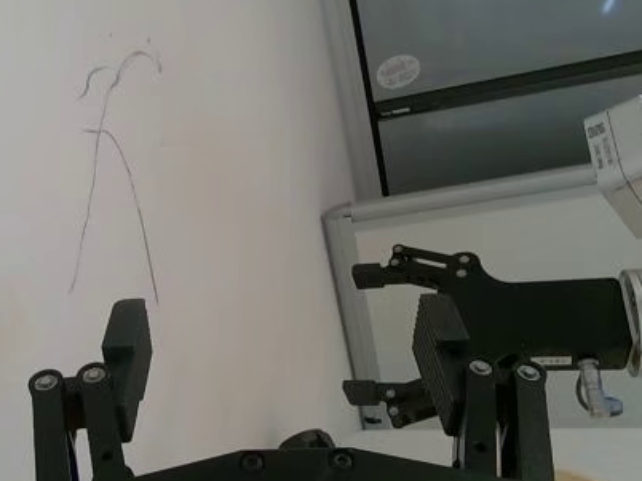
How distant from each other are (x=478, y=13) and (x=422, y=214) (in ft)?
1.382

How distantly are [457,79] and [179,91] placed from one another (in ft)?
2.524

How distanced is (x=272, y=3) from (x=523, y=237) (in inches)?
17.52

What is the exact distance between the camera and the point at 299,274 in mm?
738

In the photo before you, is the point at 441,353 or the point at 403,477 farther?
the point at 441,353

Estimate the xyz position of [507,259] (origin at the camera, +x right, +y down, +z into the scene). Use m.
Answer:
(0.250, 0.026, 0.876)

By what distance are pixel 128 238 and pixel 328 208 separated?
55.5 cm

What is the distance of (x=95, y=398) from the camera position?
14.7cm

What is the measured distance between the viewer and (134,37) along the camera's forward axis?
40.7 centimetres

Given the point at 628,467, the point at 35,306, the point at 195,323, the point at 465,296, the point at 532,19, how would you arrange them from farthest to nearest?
the point at 532,19 > the point at 628,467 > the point at 195,323 > the point at 465,296 > the point at 35,306

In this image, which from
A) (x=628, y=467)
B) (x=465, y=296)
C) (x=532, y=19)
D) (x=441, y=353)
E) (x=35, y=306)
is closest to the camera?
(x=441, y=353)

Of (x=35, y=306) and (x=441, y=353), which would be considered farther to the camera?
(x=35, y=306)

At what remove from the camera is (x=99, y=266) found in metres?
0.342

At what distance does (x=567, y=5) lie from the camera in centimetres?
107.1

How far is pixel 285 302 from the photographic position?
0.664 meters

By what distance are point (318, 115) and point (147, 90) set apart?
520 mm

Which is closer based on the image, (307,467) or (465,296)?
(307,467)

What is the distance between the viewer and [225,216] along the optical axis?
53.1 cm

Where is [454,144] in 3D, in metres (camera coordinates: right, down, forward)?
(0.243, -0.177, 1.189)

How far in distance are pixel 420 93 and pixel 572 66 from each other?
0.836 feet

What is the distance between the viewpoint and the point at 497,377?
15.7 cm

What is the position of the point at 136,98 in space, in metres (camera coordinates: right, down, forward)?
(-0.120, -0.093, 0.402)

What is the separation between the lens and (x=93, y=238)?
0.338 meters
